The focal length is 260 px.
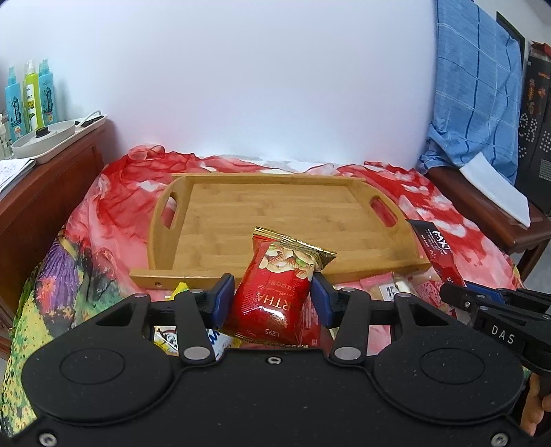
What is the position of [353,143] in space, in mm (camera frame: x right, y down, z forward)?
(239, -217, 720)

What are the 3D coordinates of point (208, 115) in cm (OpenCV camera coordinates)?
(-17.2, -26.6, 62.5)

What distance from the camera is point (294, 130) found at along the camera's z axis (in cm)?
67.9

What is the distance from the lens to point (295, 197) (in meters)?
0.448

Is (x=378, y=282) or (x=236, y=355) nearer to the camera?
(x=236, y=355)

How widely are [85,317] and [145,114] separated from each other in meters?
0.558

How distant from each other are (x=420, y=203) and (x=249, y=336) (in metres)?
0.532

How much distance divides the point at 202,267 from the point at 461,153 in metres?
0.794

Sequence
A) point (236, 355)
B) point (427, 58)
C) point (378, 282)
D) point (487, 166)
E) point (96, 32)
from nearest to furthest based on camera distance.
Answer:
point (236, 355)
point (378, 282)
point (96, 32)
point (427, 58)
point (487, 166)

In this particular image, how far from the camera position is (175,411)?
0.128ft

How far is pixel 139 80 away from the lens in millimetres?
535

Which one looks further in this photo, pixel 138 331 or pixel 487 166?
pixel 487 166

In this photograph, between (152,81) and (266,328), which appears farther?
(152,81)

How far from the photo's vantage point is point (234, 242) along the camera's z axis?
0.335m

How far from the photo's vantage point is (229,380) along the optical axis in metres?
0.051

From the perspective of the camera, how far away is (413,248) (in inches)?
12.65

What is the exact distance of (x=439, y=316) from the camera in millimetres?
73

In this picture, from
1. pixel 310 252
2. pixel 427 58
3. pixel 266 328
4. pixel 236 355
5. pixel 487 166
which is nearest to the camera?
pixel 236 355

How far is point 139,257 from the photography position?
0.979 ft

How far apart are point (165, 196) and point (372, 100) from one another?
0.611 m

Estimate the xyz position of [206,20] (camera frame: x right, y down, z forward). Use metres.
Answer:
(-0.165, -0.482, 0.480)

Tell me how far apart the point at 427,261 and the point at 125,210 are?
0.477 metres

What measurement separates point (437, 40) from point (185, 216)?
85.6cm
